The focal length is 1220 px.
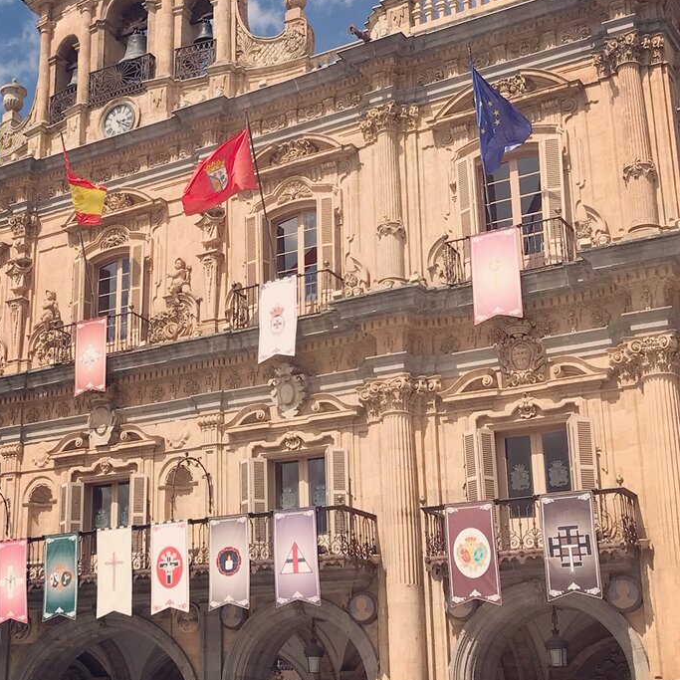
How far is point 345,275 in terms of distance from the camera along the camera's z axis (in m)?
27.9

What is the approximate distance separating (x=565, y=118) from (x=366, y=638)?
11.7 metres

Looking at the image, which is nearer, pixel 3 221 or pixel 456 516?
pixel 456 516

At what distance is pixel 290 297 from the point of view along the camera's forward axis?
88.2 feet

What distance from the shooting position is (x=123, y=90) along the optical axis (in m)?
32.8

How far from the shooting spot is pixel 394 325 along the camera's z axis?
2580cm

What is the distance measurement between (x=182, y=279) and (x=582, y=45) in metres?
10.7

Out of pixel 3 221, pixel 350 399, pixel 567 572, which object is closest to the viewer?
pixel 567 572

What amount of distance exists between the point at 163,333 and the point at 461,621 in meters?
10.4

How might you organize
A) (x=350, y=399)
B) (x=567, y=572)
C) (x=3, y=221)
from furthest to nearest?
(x=3, y=221), (x=350, y=399), (x=567, y=572)

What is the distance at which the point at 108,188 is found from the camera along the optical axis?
104 ft

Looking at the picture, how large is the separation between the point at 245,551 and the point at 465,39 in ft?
40.3

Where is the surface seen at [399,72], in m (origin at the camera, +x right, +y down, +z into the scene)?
(1.35, -6.15, 28.16)

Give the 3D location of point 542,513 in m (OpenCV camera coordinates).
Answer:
(3.69, 3.18, 22.69)

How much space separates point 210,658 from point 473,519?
7013 millimetres

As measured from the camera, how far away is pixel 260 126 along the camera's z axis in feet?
98.3

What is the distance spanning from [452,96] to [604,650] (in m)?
12.6

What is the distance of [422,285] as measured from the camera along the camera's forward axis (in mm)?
25853

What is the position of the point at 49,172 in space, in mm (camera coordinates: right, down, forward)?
(-7985, -4603, 32980)

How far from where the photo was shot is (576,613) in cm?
2588

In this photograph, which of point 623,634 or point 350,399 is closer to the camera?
point 623,634

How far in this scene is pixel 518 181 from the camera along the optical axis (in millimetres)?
26737

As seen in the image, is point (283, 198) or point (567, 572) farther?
point (283, 198)
